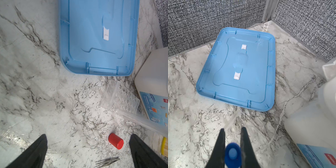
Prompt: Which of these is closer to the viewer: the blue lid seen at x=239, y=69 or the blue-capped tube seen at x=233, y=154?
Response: the blue-capped tube

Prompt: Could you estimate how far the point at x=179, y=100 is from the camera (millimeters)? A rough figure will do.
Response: 252 millimetres

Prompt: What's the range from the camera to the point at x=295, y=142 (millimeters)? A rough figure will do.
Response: 260 millimetres

